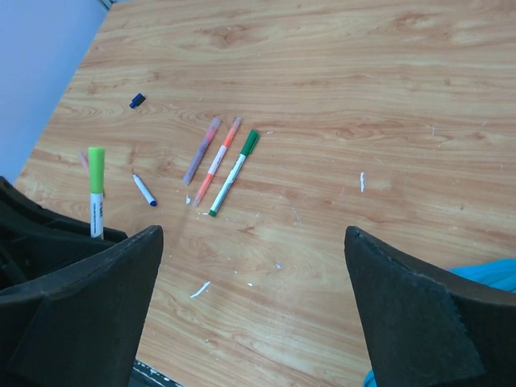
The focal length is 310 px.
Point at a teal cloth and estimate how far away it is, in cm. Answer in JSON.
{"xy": [497, 274], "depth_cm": 27.2}
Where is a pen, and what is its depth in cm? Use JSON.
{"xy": [253, 136], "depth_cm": 46.3}
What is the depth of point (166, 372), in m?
0.388
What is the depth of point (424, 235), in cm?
33.4
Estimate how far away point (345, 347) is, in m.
0.323
